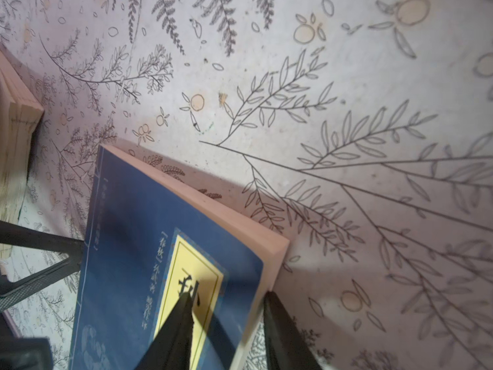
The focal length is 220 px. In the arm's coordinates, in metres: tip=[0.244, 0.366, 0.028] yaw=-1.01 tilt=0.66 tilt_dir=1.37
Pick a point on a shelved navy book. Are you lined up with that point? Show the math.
Shelved navy book: at (169, 243)
Spot straight below the gripper: (229, 307)
Offset right in the picture: about -0.029 m
Offset up in the picture: about 0.023 m
Picture right, in the arm's axes = (cos(yaw), sin(yaw)) = (cos(-1.01), sin(-1.01)) = (0.532, -0.847)
Picture up, in the arm's axes = (-sin(yaw), cos(yaw)) = (0.847, 0.532)
Move = offset right * picture right + offset up * picture up = -0.029 * (0.532, -0.847) + 0.023 * (0.847, 0.532) = (0.004, 0.037) m
Goal = tip + move = (0.244, 0.366) + (0.004, 0.037) = (0.248, 0.403) m
Length of the move = sqrt(0.004^2 + 0.037^2) = 0.037 m
Lined up (within 0.02 m)? 0.037 >= 0.02, so no
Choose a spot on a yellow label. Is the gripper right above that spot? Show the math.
Yellow label: at (193, 273)
Spot straight below the gripper: (229, 307)
Offset right in the picture: about -0.014 m
Offset up in the picture: about 0.013 m
Picture right, in the arm's axes = (cos(yaw), sin(yaw)) = (cos(-1.01), sin(-1.01)) = (0.532, -0.847)
Picture up, in the arm's axes = (-sin(yaw), cos(yaw)) = (0.847, 0.532)
Move = offset right * picture right + offset up * picture up = -0.014 * (0.532, -0.847) + 0.013 * (0.847, 0.532) = (0.004, 0.019) m
Goal = tip + move = (0.244, 0.366) + (0.004, 0.019) = (0.248, 0.385) m
Length of the move = sqrt(0.004^2 + 0.019^2) = 0.019 m
Lined up (within 0.02 m)? 0.019 < 0.02, so yes
